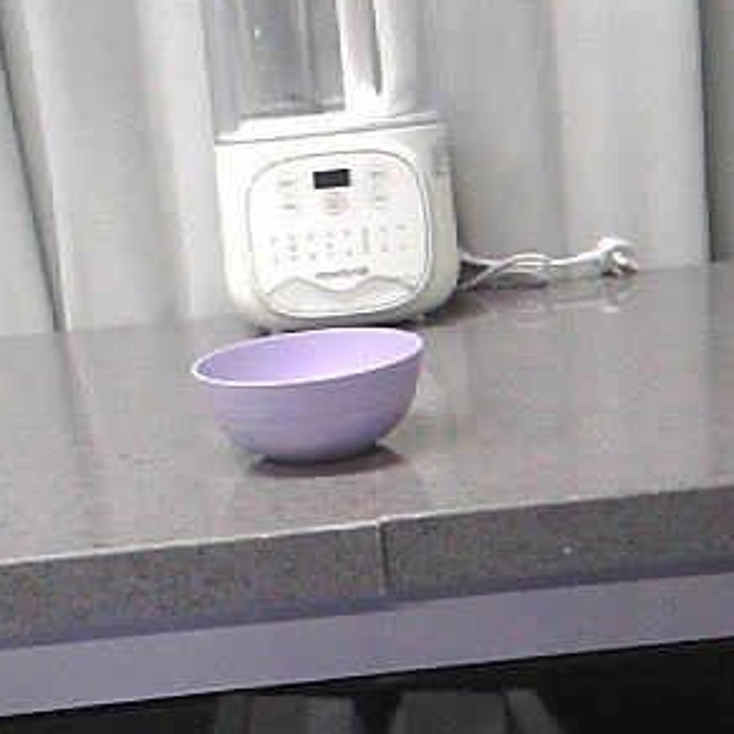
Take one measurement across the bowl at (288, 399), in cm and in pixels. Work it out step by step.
Real size ≈ 11.5 cm
Edge pixels: (210, 410), (417, 382)
Size in the image = √((417 − 210)² + (410 − 382)²) = 209 px
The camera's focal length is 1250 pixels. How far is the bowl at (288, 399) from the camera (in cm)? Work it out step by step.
Distance from the camera = focal length × real size ÷ size in the image = 1250 × 11.5 ÷ 209 = 68.8 cm
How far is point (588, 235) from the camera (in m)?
1.22
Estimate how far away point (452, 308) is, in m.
1.12
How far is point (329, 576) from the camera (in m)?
0.61
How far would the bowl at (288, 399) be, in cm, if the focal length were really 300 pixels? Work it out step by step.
Distance from the camera = focal length × real size ÷ size in the image = 300 × 11.5 ÷ 209 = 16.5 cm
